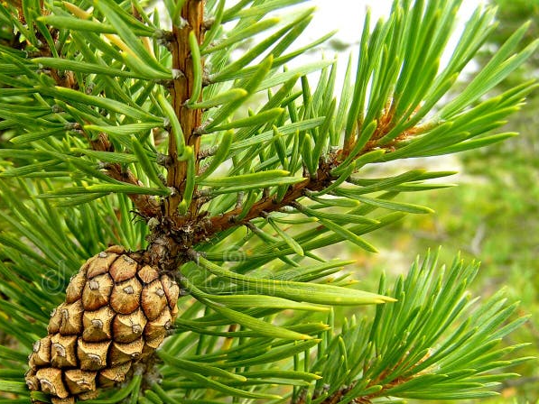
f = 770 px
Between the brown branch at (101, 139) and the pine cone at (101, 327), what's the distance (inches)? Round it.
Roughly 2 in.
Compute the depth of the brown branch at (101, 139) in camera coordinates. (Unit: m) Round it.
I'd say 0.19 m.
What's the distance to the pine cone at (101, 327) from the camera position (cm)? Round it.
It's about 18 cm away.
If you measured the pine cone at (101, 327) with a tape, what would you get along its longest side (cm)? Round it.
I'd put the pine cone at (101, 327) at 4 cm.
